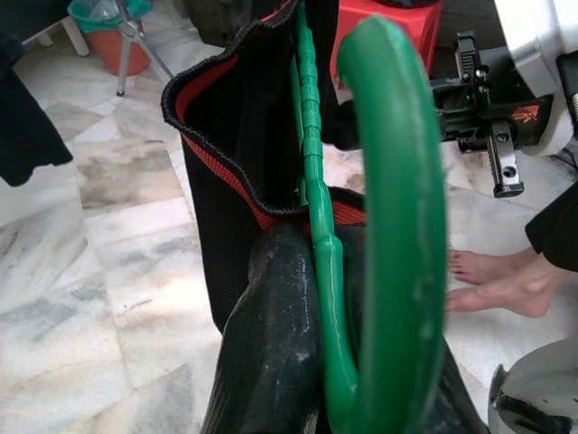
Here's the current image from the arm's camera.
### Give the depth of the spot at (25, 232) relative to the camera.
104.7 cm.

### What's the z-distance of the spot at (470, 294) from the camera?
77.8 cm.

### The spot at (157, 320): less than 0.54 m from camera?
No.

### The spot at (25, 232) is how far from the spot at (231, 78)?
120.7 cm.

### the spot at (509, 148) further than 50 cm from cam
No.

